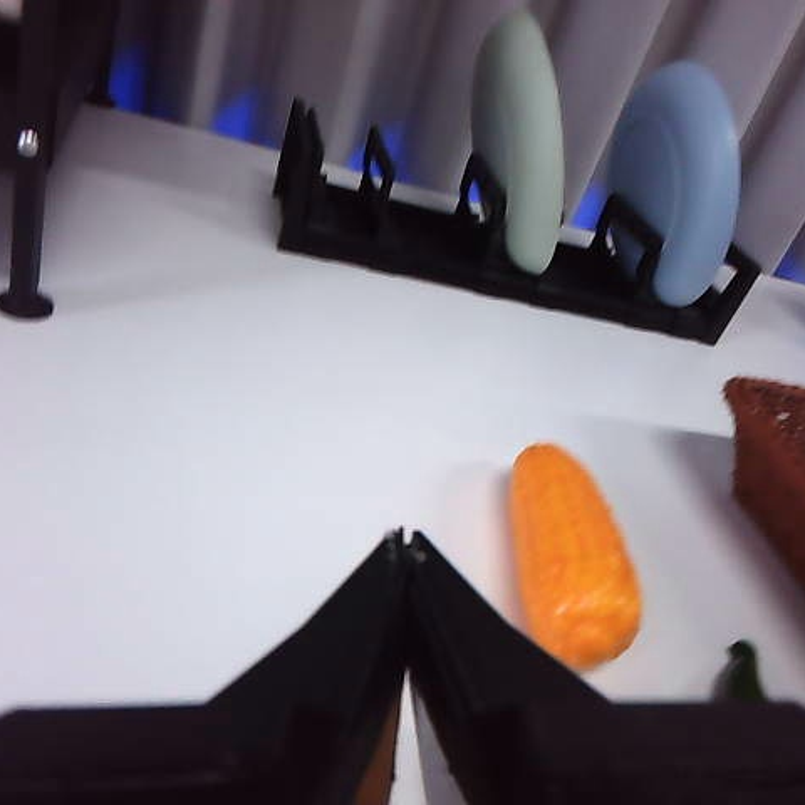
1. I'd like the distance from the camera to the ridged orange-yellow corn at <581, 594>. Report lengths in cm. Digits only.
30.2
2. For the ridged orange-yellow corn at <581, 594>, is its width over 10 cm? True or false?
false
